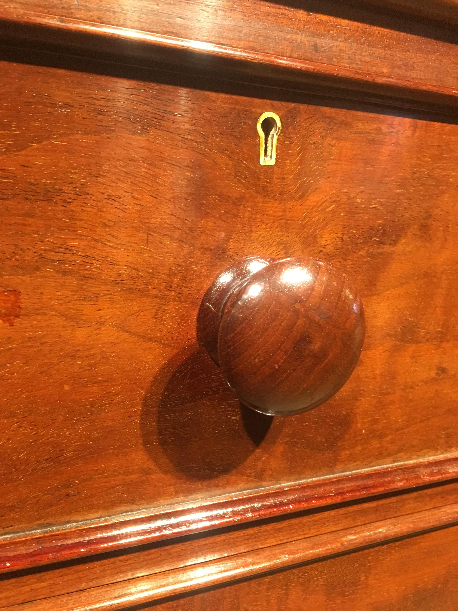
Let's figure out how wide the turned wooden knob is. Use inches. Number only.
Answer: 2.0
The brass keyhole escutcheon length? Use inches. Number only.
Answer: 0.8
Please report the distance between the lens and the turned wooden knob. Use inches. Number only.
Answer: 6.6
